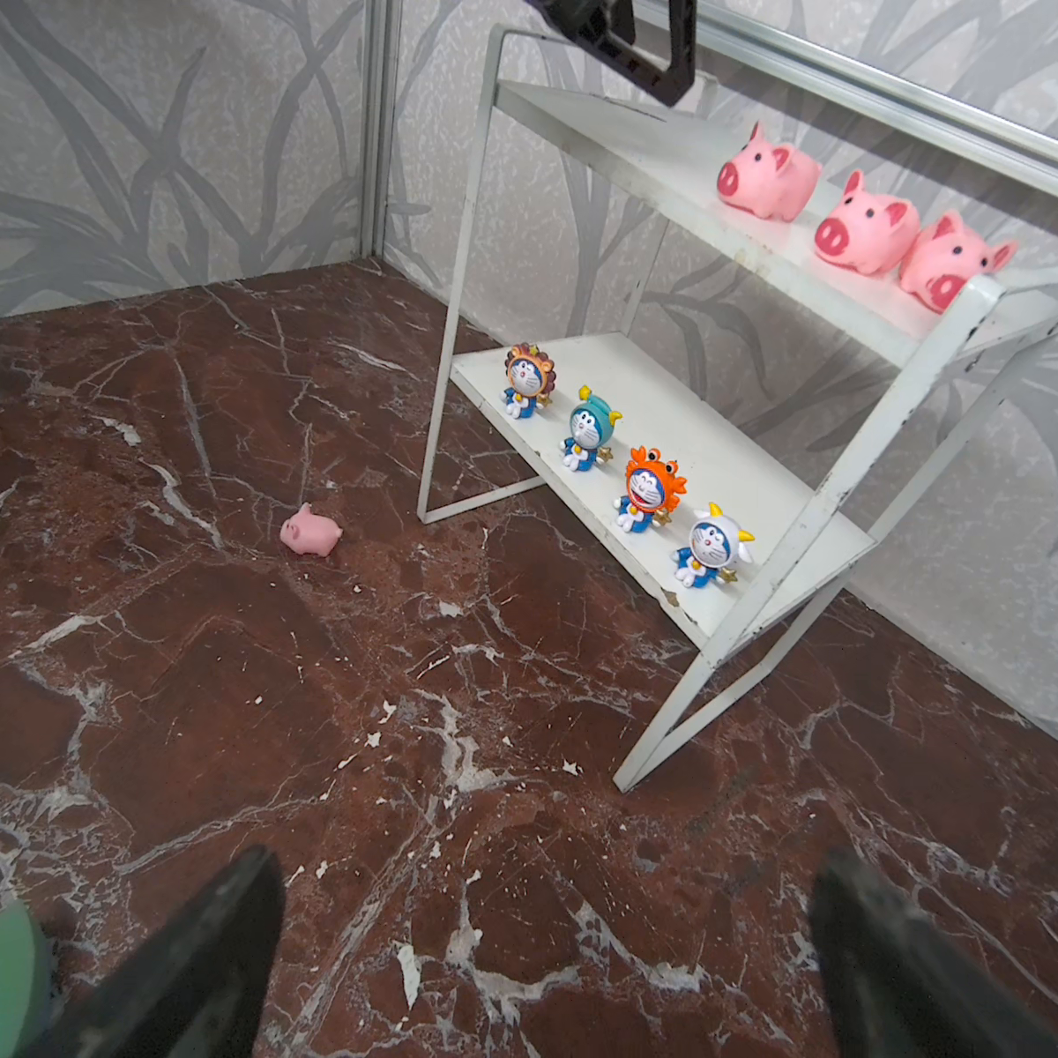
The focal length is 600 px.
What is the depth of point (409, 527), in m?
0.560
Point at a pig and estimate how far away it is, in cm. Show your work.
Location: (769, 182)
Edges: (734, 158), (805, 204)
Apparent size = √((805 − 734)² + (204 − 158)²) = 85 px
Physical size ≈ 4.0 cm
Distance = focal length × physical size ÷ apparent size = 600 × 4.0 ÷ 85 = 28.2 cm
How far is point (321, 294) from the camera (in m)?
0.812
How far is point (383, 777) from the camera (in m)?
0.400
